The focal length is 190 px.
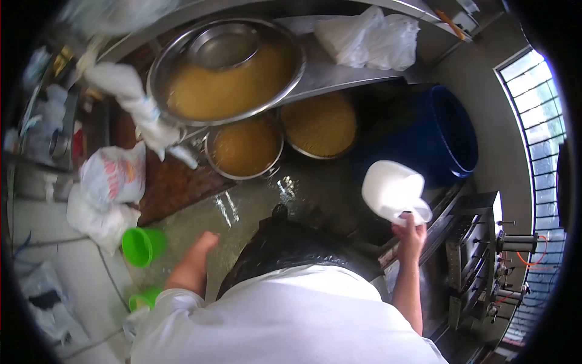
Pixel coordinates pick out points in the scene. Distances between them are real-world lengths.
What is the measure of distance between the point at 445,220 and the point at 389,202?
566 mm

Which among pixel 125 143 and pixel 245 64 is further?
pixel 125 143

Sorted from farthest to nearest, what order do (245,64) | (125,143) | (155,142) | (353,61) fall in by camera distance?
(125,143)
(353,61)
(245,64)
(155,142)

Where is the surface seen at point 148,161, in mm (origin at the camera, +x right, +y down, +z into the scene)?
(-1052, -182, 1125)

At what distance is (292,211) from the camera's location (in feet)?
4.700

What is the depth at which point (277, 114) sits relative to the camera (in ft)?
3.704

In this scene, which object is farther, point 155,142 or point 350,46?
point 350,46

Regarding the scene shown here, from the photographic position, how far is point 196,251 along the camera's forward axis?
0.498 metres

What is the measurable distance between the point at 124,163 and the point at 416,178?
1581 millimetres

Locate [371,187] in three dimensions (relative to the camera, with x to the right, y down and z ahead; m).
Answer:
(0.275, 0.006, 0.564)

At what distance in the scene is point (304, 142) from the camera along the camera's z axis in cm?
113.5

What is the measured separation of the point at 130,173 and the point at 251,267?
1.211 meters

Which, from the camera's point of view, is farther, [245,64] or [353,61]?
[353,61]

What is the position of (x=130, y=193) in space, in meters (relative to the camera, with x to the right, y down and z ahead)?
(-1.077, 0.057, 0.955)

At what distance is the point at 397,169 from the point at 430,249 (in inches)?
20.11

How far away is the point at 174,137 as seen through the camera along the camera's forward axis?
52.1cm

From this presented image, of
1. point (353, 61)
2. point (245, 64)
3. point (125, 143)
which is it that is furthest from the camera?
point (125, 143)

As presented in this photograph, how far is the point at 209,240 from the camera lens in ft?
1.937

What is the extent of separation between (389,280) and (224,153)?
1083 mm

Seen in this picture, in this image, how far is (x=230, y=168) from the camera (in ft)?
3.477

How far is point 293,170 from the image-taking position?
1.440 metres

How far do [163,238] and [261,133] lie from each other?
118.5cm

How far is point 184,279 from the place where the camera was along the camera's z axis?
34.3 centimetres
